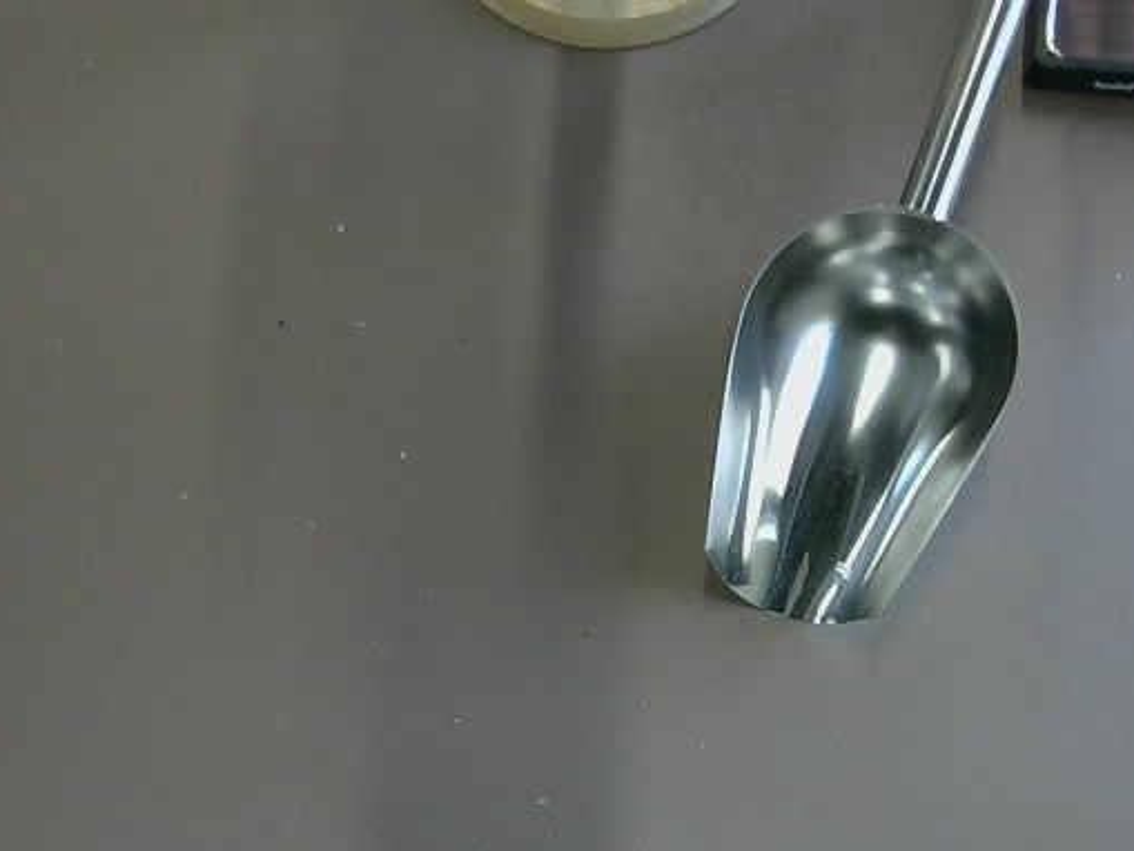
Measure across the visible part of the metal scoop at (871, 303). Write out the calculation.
Real size ≈ 9.4 cm
Edges: (754, 284), (1016, 327)
Apparent size = sqrt((1016 - 754)^2 + (327 - 284)^2) = 266 px
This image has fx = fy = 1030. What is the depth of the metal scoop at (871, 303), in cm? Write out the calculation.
Distance = focal length * real size / apparent size = 1030 * 9.4 / 266 = 36.4 cm
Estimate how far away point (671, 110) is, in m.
0.411
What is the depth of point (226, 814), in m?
0.379
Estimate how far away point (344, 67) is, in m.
0.413
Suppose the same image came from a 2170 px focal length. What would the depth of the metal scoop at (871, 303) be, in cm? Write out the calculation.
Distance = focal length * real size / apparent size = 2170 * 9.4 / 266 = 76.7 cm
